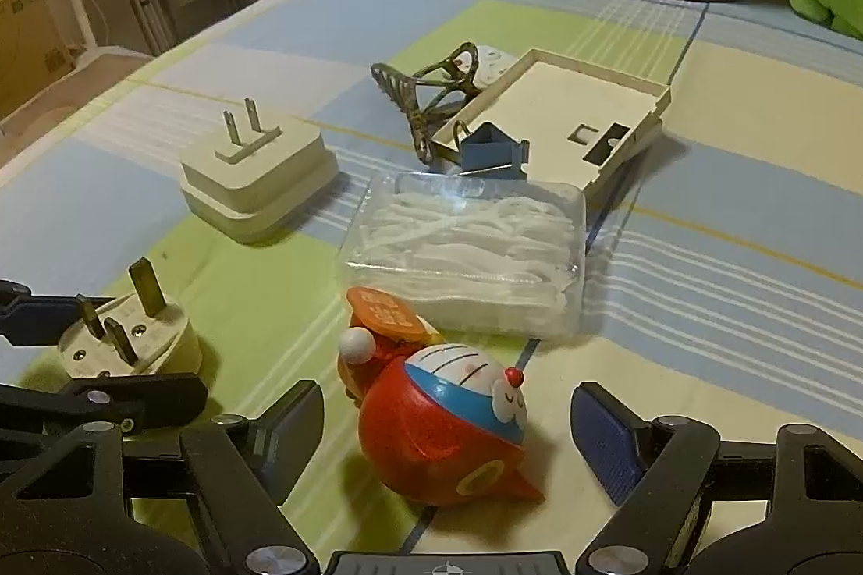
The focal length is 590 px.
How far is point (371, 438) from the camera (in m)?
0.127
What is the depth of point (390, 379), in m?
0.128
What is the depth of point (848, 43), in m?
0.368
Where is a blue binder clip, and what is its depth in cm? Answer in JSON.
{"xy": [488, 154], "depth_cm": 22.9}
